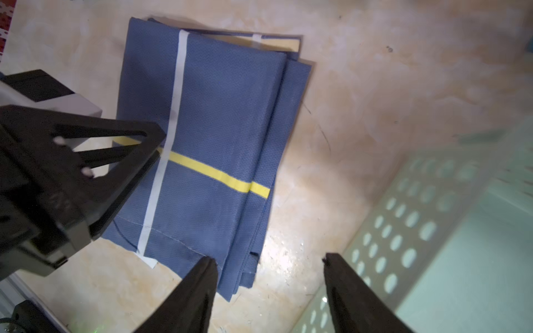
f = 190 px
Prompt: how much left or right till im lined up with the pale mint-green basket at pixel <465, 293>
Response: 148 mm to the right

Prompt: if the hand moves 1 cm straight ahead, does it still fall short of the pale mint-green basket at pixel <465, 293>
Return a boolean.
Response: True

